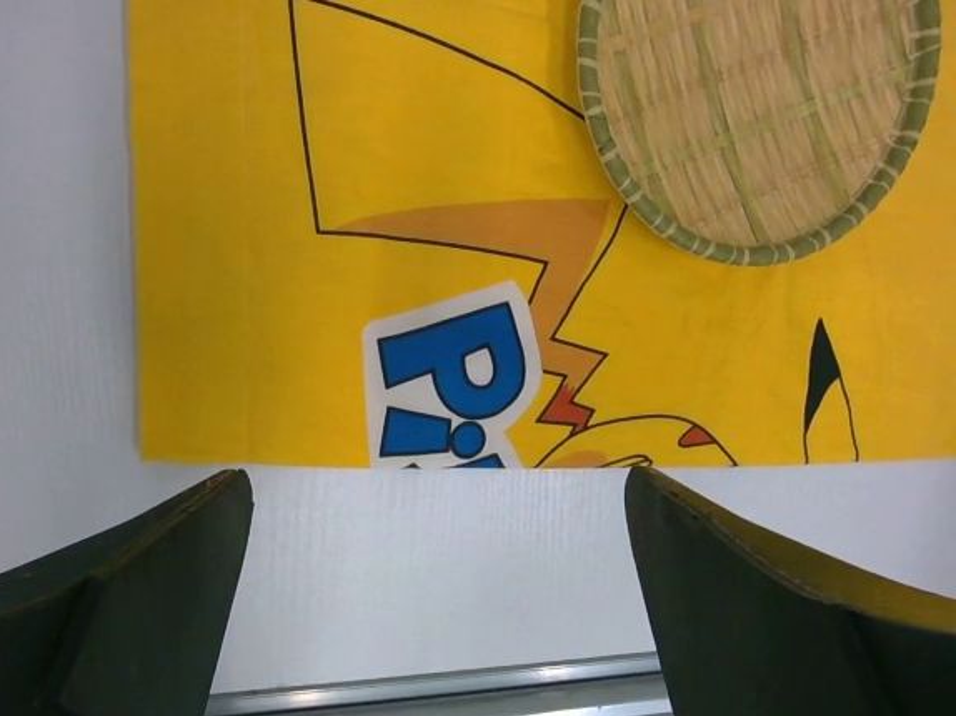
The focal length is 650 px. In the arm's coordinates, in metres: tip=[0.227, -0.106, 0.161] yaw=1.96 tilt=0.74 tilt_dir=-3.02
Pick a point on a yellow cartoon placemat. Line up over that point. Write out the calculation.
Yellow cartoon placemat: at (398, 270)
Going straight down, the gripper lands at: (361, 392)
Error right in the image ~ 0.018 m
Error up in the image ~ 0.053 m
Image right, in the arm's axes = (cos(yaw), sin(yaw)) = (cos(1.96), sin(1.96)) = (-0.379, 0.925)
Image up, in the arm's axes = (-sin(yaw), cos(yaw)) = (-0.925, -0.379)
Move = error right * image right + error up * image up = 0.018 * (-0.379, 0.925) + 0.053 * (-0.925, -0.379) = (-0.056, -0.003) m
Goal = tip + move = (0.227, -0.106) + (-0.056, -0.003) = (0.171, -0.109) m
Distance to move = sqrt((-0.056)**2 + (-0.003)**2) = 0.056 m
Lined up before moving (within 0.02 m)? 0.056 >= 0.02, so no
